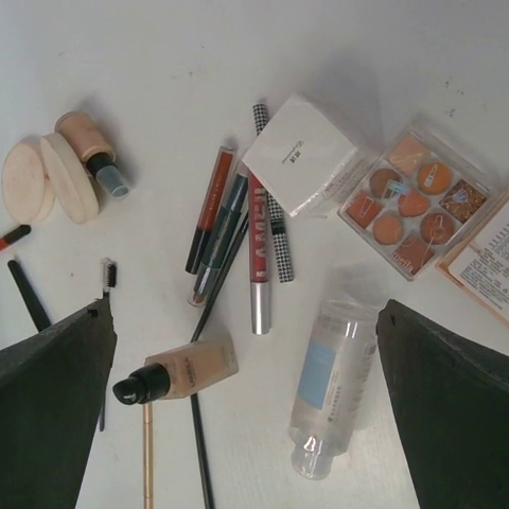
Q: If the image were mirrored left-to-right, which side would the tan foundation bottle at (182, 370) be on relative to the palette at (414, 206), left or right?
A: right
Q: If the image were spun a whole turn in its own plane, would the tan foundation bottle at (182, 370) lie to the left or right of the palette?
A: left
